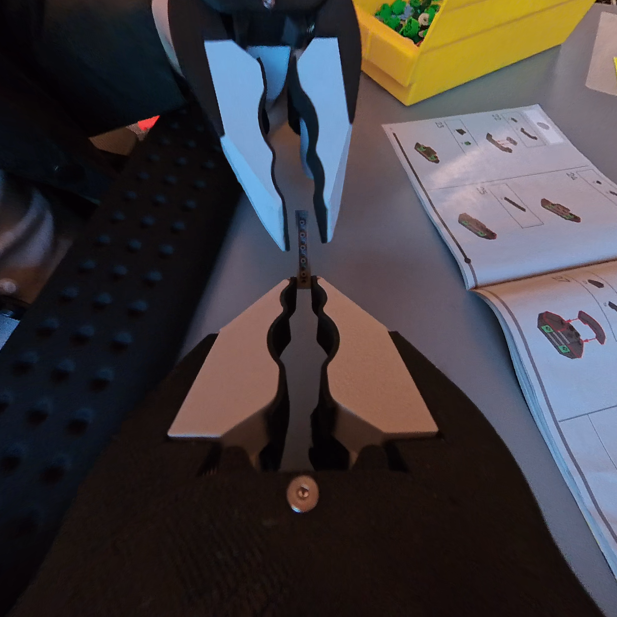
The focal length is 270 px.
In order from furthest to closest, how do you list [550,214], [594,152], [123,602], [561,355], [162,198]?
1. [594,152]
2. [550,214]
3. [162,198]
4. [561,355]
5. [123,602]

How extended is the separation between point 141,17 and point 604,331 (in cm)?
38.9

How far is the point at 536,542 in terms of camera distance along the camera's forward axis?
0.048m

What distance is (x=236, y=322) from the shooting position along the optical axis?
0.332 feet

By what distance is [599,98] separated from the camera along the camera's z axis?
302mm

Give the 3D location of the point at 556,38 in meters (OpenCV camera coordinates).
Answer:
(0.302, -0.330, 0.329)

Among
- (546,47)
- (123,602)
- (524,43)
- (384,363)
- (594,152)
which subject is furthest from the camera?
(546,47)

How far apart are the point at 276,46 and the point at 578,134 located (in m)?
0.319

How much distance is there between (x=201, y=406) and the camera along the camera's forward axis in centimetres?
7.1

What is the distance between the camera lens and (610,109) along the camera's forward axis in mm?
294

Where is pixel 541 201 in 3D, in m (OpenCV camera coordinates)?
(0.201, -0.092, 0.234)

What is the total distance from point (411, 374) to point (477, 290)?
15.0cm

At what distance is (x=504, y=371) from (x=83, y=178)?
0.346 metres

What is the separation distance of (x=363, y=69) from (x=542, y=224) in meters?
0.259

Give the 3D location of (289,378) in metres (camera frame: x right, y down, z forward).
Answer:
(-0.012, 0.045, 0.174)

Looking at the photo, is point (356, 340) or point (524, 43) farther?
point (524, 43)

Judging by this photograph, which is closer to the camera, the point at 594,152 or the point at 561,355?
the point at 561,355

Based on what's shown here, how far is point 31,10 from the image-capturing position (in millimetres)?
207

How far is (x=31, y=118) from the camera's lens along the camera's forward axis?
185 mm

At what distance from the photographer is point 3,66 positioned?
182 millimetres

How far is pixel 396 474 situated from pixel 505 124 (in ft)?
1.213

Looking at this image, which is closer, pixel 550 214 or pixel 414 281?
pixel 414 281

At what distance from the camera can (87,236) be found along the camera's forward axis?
19.0 centimetres
